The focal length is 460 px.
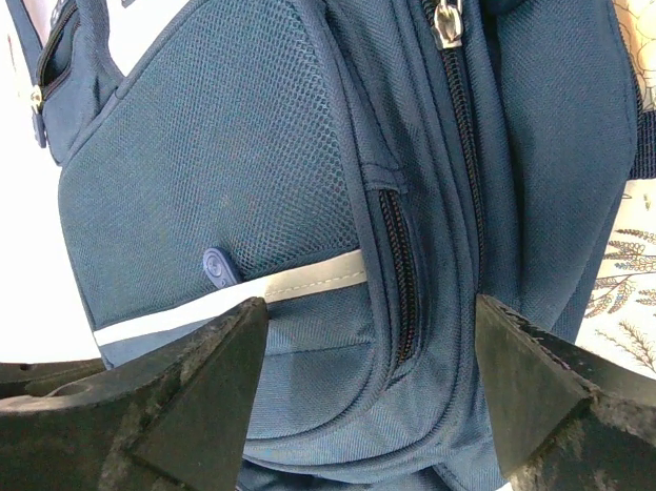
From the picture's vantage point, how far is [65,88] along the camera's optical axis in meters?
0.26

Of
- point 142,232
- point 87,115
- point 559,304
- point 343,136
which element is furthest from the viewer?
point 87,115

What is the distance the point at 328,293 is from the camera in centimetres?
13.5

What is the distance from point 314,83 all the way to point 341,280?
0.06m

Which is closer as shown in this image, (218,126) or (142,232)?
(218,126)

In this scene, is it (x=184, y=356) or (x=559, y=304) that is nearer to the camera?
(x=184, y=356)

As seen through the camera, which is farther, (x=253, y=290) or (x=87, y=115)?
(x=87, y=115)

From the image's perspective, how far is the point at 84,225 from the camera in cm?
26.5

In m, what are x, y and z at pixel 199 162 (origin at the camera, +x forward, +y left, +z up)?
(0.171, 0.046, 0.030)

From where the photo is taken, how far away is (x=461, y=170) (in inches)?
5.00

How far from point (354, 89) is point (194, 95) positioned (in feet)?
0.22

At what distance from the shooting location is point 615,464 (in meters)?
0.06

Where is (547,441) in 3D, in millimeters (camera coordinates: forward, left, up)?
(81, -41, -37)

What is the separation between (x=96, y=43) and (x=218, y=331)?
0.586 feet

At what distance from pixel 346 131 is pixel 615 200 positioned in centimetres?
9.4

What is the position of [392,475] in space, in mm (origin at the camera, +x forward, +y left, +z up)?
(180, -26, -93)

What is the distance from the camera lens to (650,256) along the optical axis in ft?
0.53

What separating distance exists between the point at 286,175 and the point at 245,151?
20 millimetres

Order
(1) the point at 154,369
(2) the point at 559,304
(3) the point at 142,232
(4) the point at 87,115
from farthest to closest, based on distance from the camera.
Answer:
(4) the point at 87,115
(3) the point at 142,232
(2) the point at 559,304
(1) the point at 154,369

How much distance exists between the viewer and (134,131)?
20.2cm

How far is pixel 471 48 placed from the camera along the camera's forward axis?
5.00 inches

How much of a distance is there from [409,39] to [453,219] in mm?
50

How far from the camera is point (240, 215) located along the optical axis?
16.1cm
